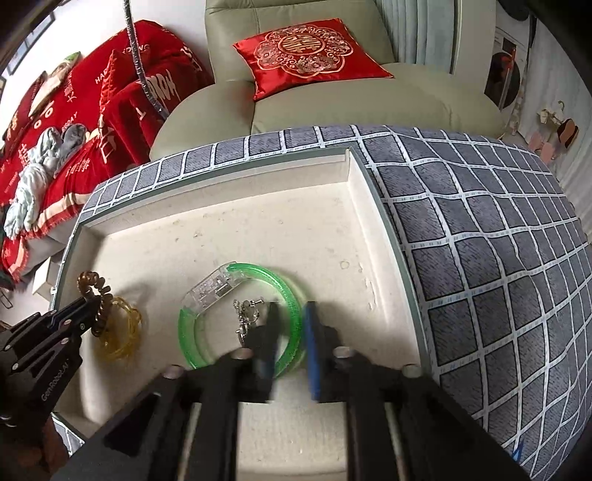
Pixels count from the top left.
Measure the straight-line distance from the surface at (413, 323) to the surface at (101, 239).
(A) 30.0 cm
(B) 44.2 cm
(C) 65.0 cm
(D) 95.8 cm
(A)
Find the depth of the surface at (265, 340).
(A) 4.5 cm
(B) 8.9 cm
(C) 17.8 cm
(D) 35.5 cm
(B)
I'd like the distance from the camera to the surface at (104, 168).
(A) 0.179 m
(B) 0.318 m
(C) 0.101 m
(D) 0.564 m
(D)
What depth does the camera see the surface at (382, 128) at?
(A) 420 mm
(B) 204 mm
(B)
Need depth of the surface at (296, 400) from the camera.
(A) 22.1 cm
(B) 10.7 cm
(B)
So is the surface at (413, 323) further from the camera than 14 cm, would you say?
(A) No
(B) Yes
(A)
